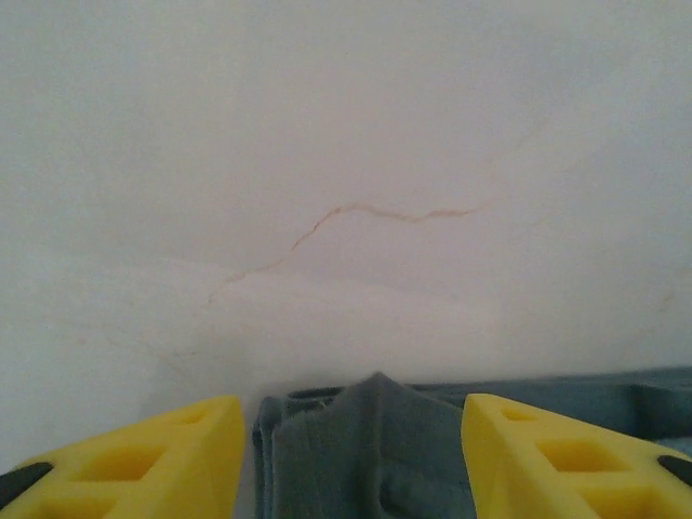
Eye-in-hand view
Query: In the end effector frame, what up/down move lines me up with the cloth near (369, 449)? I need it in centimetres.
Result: Down 5.7 cm.
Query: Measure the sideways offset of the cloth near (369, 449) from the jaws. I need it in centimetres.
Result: Right 0.6 cm.
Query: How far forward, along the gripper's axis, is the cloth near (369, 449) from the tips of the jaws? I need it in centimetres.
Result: 3.9 cm.
